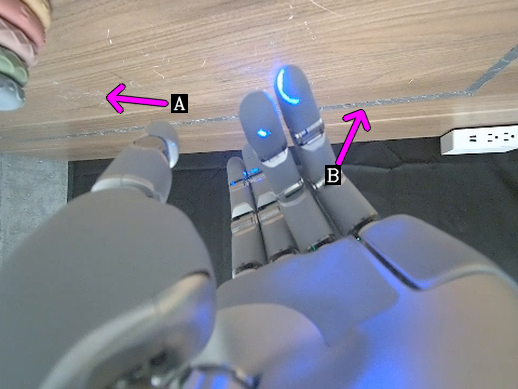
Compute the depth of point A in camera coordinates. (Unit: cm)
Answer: 41.1cm
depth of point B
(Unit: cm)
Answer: 44.7cm
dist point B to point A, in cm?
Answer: 43.4cm
